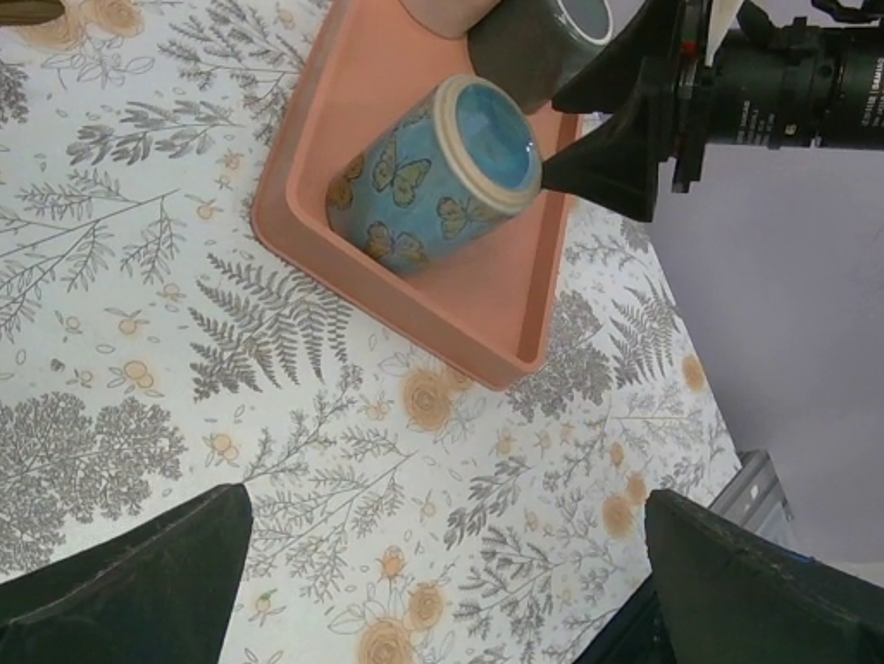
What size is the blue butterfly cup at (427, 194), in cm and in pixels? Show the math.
Actual size ~ 12.5 cm
Edges: (364, 250), (521, 112)
Size in the image = sqrt((521 - 364)**2 + (250 - 112)**2) = 209 px
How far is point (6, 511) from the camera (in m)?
0.31
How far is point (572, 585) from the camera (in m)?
0.54
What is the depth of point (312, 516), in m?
0.41
